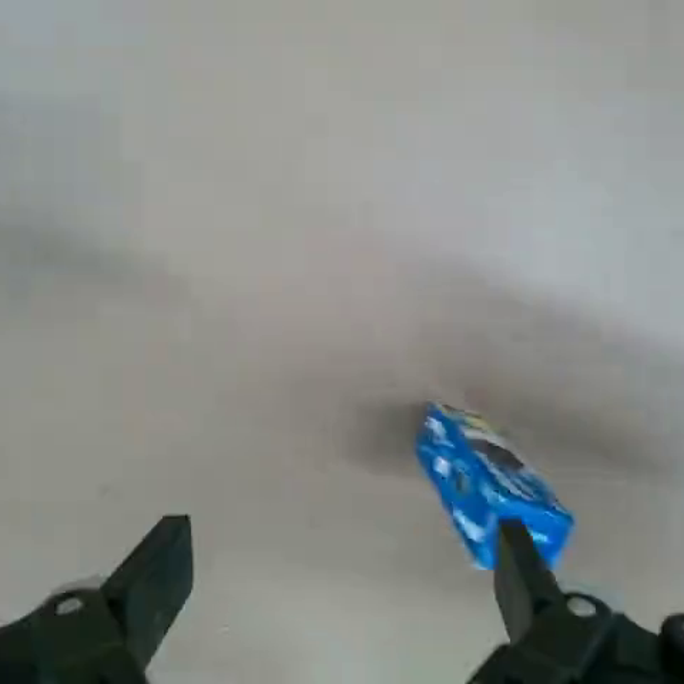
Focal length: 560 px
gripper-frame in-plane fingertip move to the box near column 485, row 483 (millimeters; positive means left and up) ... (-80, -70)
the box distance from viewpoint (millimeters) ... 382
